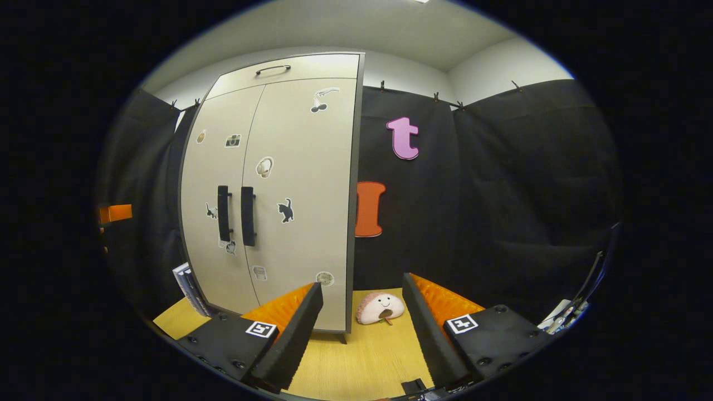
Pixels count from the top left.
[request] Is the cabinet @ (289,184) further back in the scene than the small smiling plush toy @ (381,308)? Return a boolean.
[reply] false
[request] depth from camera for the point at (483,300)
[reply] 69.8 cm
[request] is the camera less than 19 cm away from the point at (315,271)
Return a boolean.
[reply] false
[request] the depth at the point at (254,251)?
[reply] 40.1 cm
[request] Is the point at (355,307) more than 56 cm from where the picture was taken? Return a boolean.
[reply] true
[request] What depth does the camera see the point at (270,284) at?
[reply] 41.1 cm
